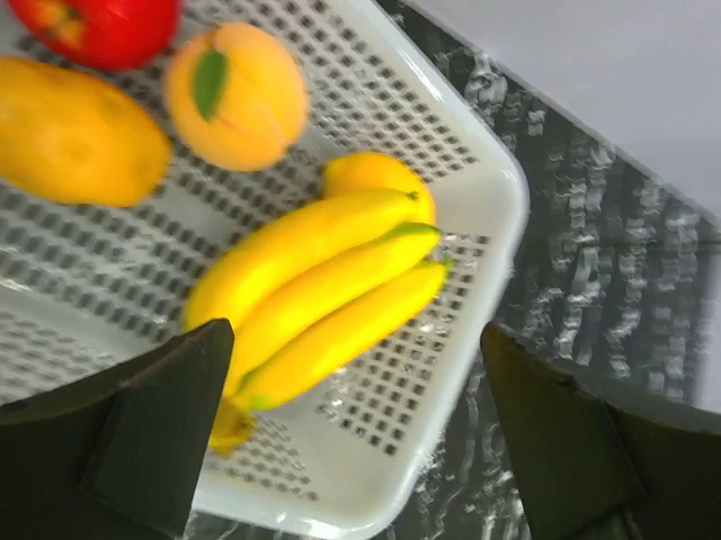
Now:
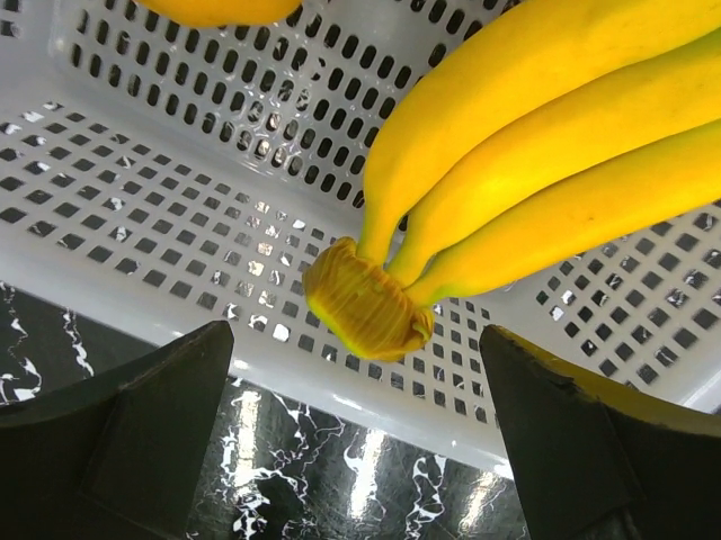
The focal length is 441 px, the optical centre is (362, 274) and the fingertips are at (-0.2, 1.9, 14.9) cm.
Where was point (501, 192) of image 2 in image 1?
[288, 326]
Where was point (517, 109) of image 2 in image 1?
[297, 270]
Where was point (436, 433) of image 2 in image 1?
[269, 510]
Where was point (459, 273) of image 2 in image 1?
[264, 387]
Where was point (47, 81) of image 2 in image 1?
out of view
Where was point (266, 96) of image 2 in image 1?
[96, 258]
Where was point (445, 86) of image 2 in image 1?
[247, 256]
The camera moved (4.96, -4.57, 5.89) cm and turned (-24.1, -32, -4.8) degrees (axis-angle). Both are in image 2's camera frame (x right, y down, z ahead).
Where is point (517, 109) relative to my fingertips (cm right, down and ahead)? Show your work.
Same point in image 1: (297, 270)
Lens distortion: small
Corrected for the turn = (297, 270) rotated by (24.1, 32, 4.8) degrees = (576, 62)
Parallax in x = 576 - 517 = 59 px
Pixels from centre = 576 - 362 = 214 px
Depth = (focal length * move right - pixels from centre * move ahead) / parallax = (441 * 4.96 - 214 * 5.89) / 59 = (2187.36 - 1260.46) / 59 = 926.9 / 59 = 15.7 cm
Right of the camera = (x - centre x) * depth / focal length = (517 - 362) * 15.7 / 441 = 5.5 cm
Down from the camera = (y - centre y) * depth / focal length = (109 - 274) * 15.7 / 441 = -5.9 cm
From the fingertips = (right, down, depth) - fingertips = (5.5, -5.9, 15.7) - (-0.2, 1.9, 14.9) = (5.7, -7.8, 0.8) cm
Between the fingers? no
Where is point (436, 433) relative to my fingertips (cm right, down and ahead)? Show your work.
Same point in image 1: (269, 510)
Lens distortion: small
Corrected for the turn = (269, 510) rotated by (24.1, 32, 4.8) degrees = (512, 308)
Parallax in y = 308 - 433 = -125 px
Pixels from centre = 308 - 274 = 34 px
Depth = (focal length * move down - pixels from centre * move ahead) / parallax = (441 * (-4.57) - 34 * 5.89) / (-125) = (-2015.37 - 200.26) / (-125) = -2215.63 / (-125) = 17.7 cm
Right of the camera = (x - centre x) * depth / focal length = (436 - 362) * 17.7 / 441 = 3.0 cm
Down from the camera = (y - centre y) * depth / focal length = (433 - 274) * 17.7 / 441 = 6.4 cm
From the fingertips = (right, down, depth) - fingertips = (3.0, 6.4, 17.7) - (-0.2, 1.9, 14.9) = (3.2, 4.5, 2.8) cm
Between the fingers? no
